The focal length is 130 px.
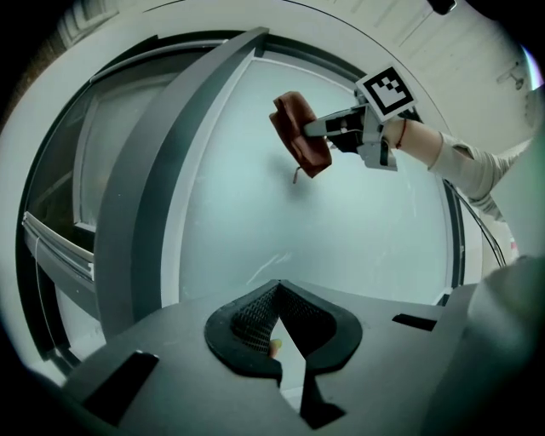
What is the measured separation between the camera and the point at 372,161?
0.174 m

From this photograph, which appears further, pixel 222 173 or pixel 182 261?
pixel 222 173

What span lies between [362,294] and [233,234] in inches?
13.64

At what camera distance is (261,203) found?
25.2 centimetres

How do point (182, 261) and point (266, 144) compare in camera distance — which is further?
point (266, 144)

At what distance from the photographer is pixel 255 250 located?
0.232 metres

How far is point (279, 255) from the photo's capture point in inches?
9.45

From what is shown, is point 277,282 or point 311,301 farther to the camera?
point 277,282

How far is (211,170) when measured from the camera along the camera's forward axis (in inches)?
9.47

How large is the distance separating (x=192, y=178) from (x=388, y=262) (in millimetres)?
557

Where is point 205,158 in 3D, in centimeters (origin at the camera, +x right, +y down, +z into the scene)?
(-14.5, -12.5, 24.2)

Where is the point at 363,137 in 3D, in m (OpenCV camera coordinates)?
(0.131, -0.118, 0.149)

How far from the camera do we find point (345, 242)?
277 millimetres

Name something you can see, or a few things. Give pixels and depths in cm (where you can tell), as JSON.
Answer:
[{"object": "cloth", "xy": [301, 132], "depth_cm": 21.2}, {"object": "glass", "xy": [341, 239]}]

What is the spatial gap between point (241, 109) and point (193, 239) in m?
0.353

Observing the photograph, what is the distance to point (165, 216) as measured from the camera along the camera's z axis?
15.3 cm

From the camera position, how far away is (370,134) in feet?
0.455

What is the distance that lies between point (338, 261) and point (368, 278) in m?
0.119
